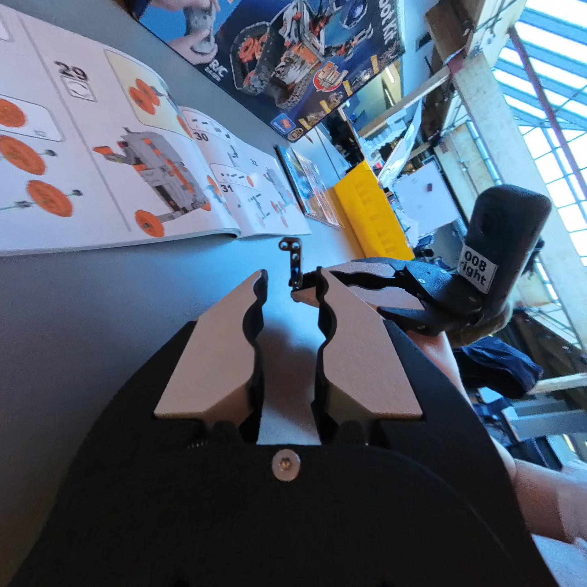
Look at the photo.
[INFO] closer to camera (pixel (33, 447) vs pixel (45, 54)): Pixel (33, 447)
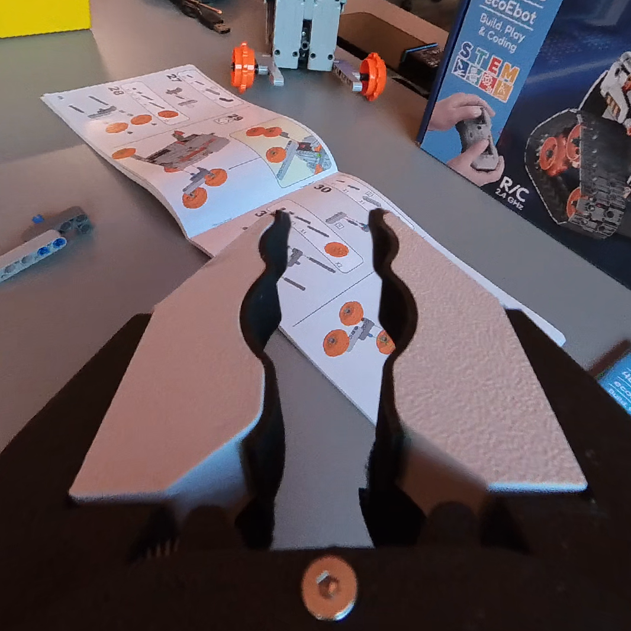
[INFO] closer to camera (pixel (628, 627) vs pixel (122, 293)): Pixel (628, 627)
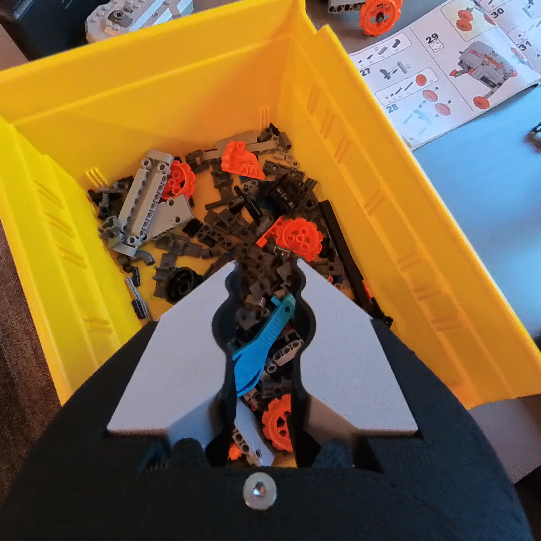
[INFO] closer to camera (pixel (500, 284) vs pixel (151, 443)): Pixel (151, 443)
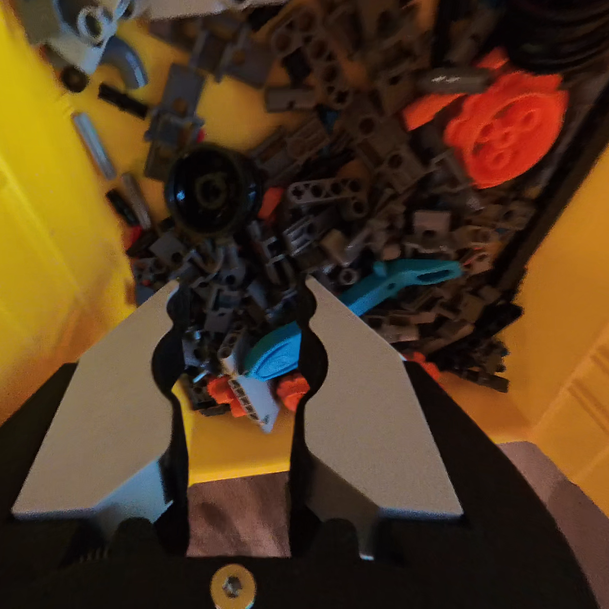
[INFO] closer to camera (pixel (220, 357) vs pixel (210, 536)): Pixel (220, 357)
